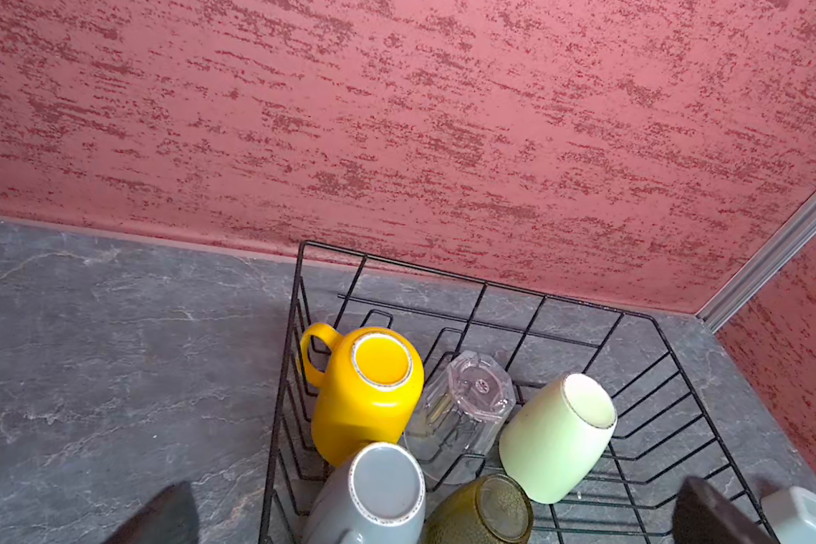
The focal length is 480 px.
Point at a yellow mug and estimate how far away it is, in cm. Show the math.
Position in the image: (370, 382)
Edges: (318, 396), (422, 382)
Span in pixels = √((422 - 318)² + (396 - 382)²) = 105 px
Real span ≈ 8.4 cm
Depth = focal length · real span / span in pixels = 480 · 8.4 / 105 = 38.4 cm
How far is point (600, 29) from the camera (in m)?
0.52
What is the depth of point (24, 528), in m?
0.33
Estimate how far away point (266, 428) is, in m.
0.45
